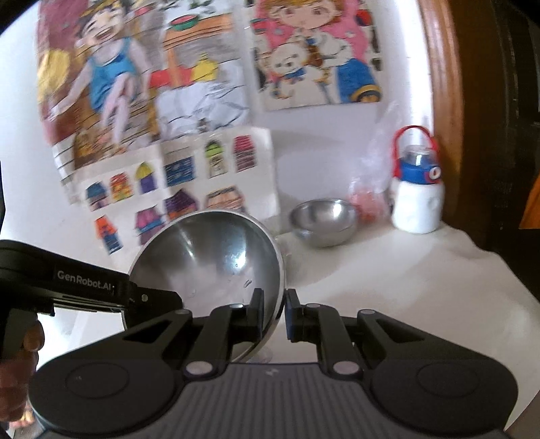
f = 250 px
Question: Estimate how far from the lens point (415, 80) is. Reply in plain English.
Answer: Point (415, 80) lies at roughly 41.0 cm from the camera.

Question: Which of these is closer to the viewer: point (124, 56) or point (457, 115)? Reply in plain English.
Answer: Of point (124, 56) and point (457, 115), the one in front from the camera's view is point (124, 56).

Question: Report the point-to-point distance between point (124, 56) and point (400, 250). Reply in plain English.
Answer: The 3D distance between point (124, 56) and point (400, 250) comes to 58.3 cm.

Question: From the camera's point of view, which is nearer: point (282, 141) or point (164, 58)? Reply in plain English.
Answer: Of point (282, 141) and point (164, 58), the shallower in depth is point (164, 58).

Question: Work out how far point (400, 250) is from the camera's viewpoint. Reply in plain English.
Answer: Point (400, 250) has a depth from the camera of 39.8 cm.

